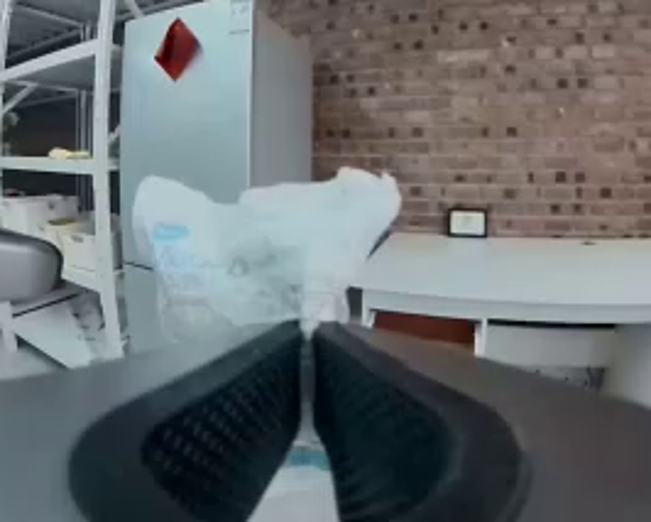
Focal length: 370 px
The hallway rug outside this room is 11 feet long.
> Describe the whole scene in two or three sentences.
A dark two-fingered gripper holds a crumpled, whitish, partly see-through item up in the middle of a room. Behind it are a tall pale cabinet or fridge with a red diamond-shaped decoration and a white shelving rack on the left. On the right, a white desk stands against a brick wall.
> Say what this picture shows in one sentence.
A black gripper pinches a crumpled white item in a room with a brick wall, a white desk and a shelving rack.
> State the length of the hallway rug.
The hallway rug is 11 feet long.
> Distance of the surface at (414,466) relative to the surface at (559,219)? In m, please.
1.520 metres
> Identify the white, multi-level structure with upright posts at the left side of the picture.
It is a shelving rack.
